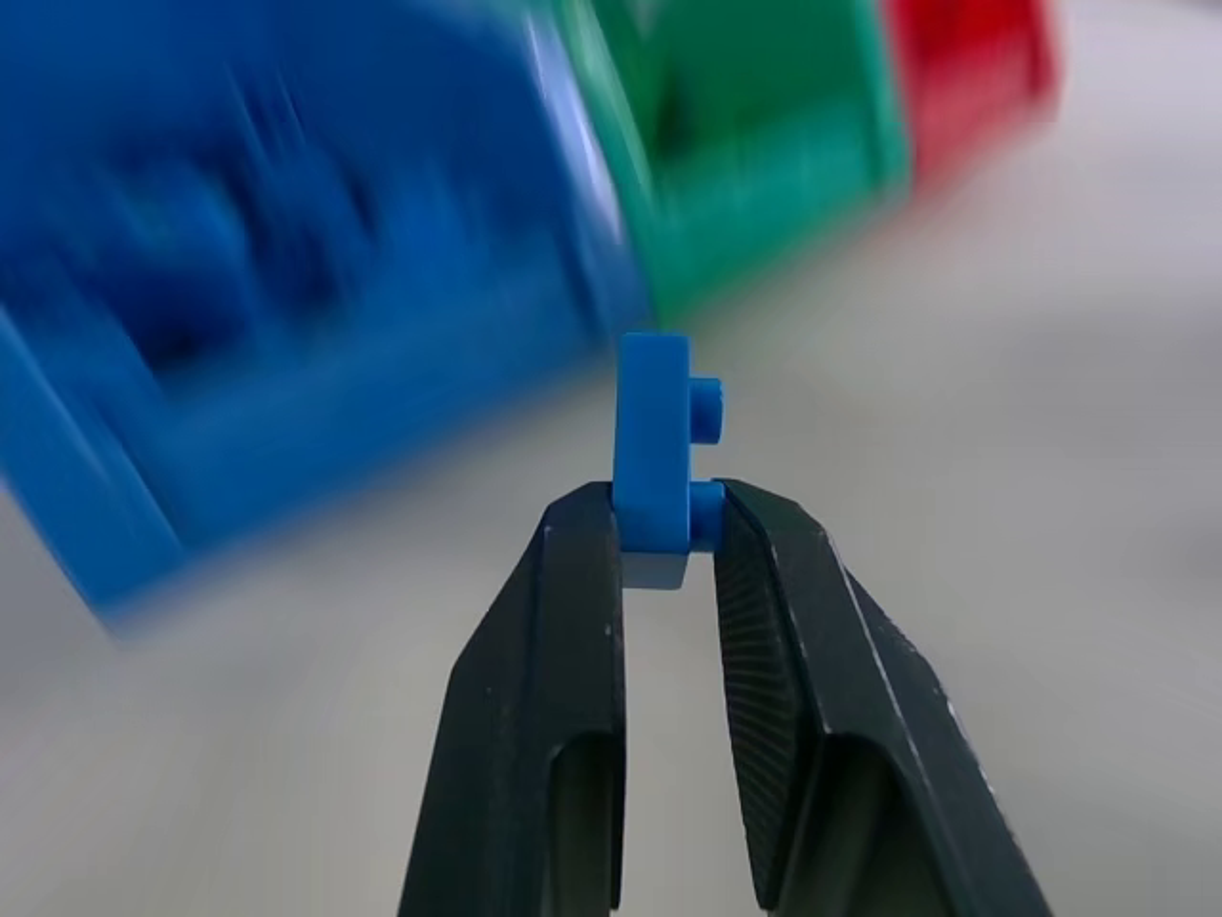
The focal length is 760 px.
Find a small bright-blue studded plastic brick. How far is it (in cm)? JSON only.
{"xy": [659, 453], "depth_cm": 9.4}
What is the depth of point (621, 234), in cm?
16.9
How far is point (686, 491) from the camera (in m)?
0.092
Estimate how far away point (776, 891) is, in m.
0.067
